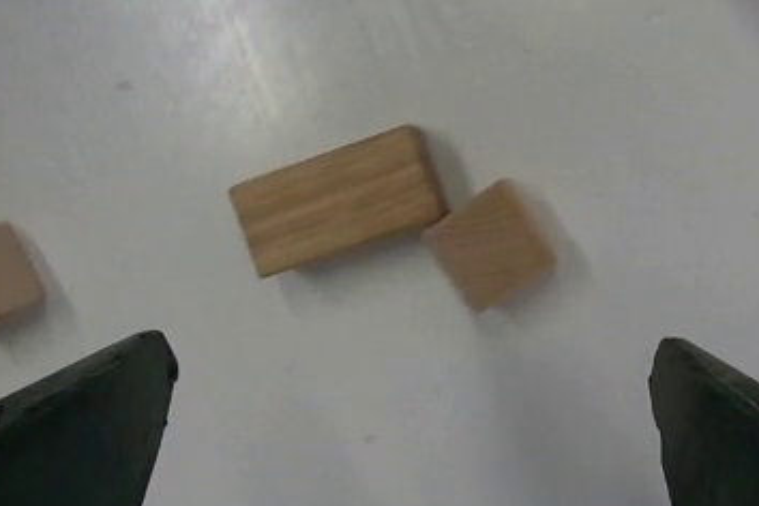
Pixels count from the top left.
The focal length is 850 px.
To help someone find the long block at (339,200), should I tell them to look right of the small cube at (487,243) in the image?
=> no
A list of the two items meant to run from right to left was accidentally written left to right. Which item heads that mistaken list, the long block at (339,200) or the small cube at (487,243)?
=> the long block
